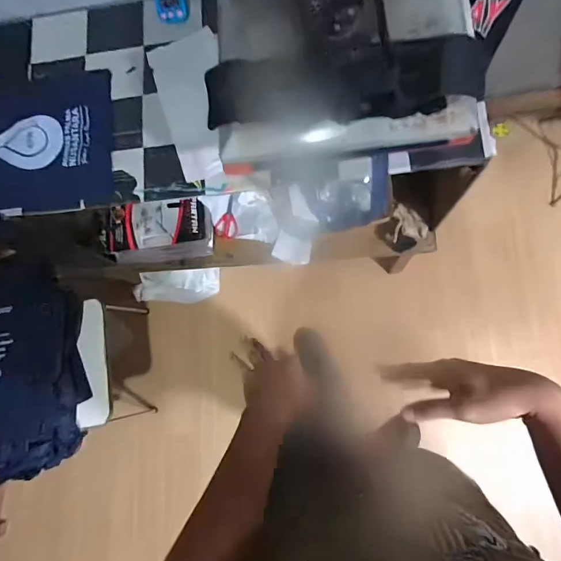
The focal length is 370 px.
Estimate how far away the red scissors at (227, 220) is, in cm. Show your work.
Opposite edges: (229, 195), (234, 238)
True size across the view ≈ 14.5 cm
Size in pixels = √((234 - 229)² + (238 - 195)²) = 43 px
Distance from the camera = focal length · true size / size in pixels = 370 · 14.5 / 43 = 124.8 cm
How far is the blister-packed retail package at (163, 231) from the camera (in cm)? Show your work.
Opposite edges: (97, 236), (213, 226)
True size across the view ≈ 37.2 cm
Size in pixels = √((213 - 97)² + (236 - 226)²) = 116 px
Distance from the camera = focal length · true size / size in pixels = 370 · 37.2 / 116 = 118.7 cm
